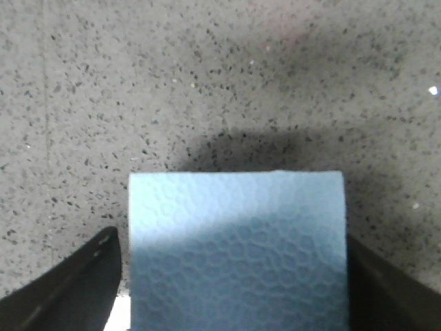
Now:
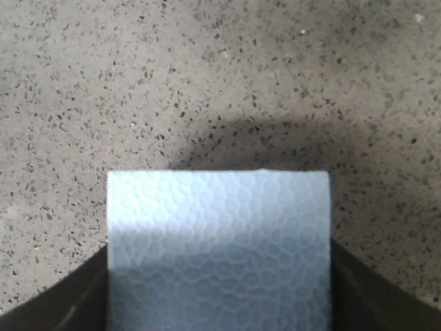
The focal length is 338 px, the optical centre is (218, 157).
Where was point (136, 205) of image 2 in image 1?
moved
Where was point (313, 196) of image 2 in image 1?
moved
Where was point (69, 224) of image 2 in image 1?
out of view
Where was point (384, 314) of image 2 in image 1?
on the gripper
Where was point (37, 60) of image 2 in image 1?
out of view
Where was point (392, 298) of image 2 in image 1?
on the gripper
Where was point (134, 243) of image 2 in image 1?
moved
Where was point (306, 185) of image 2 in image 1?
moved
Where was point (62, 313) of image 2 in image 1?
on the gripper
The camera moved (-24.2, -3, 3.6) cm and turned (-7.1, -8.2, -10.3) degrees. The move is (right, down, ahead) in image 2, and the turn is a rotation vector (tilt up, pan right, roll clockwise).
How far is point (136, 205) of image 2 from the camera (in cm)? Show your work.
Match in image 1: it moved, so can't triangulate
Depth ≈ 8.5 cm
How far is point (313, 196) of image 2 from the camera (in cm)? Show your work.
Match in image 1: it moved, so can't triangulate
Depth ≈ 8.7 cm
